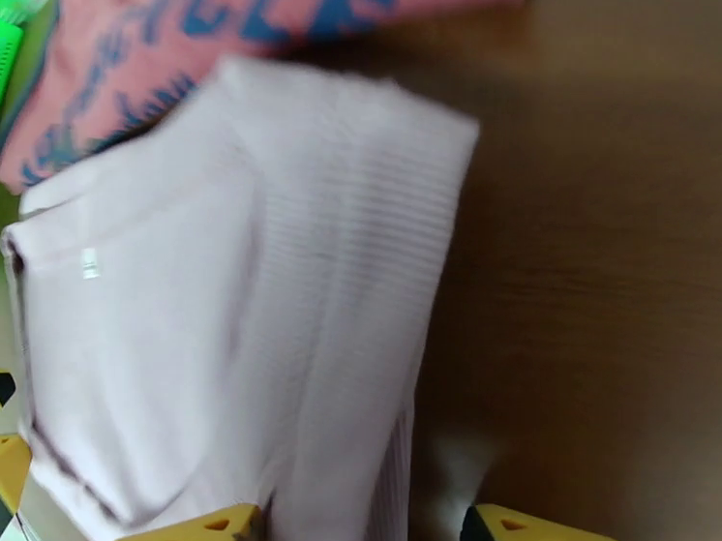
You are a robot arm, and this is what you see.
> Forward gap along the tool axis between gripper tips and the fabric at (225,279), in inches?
Roughly 1.7 in
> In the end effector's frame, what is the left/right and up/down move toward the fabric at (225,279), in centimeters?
Left: 4.4 cm, then up: 4.3 cm
